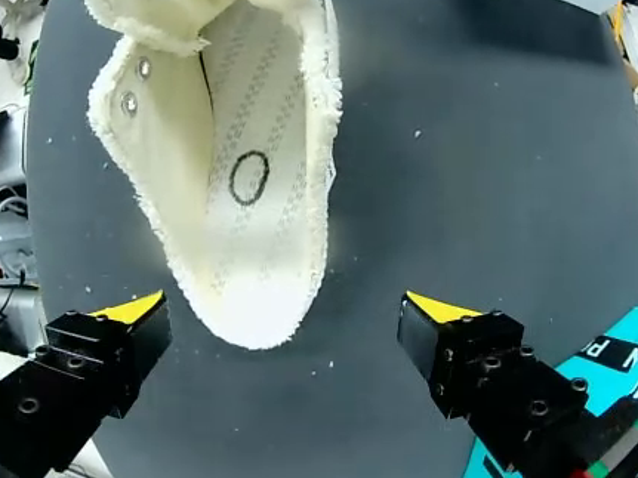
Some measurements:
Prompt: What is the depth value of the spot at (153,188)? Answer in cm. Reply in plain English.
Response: The estimated depth of the spot at (153,188) from the camera is 11.7 cm.

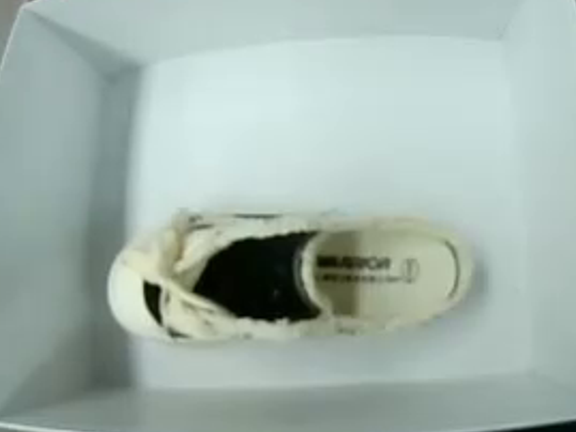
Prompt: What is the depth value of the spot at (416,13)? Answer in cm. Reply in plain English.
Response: The estimated depth of the spot at (416,13) from the camera is 33.3 cm.

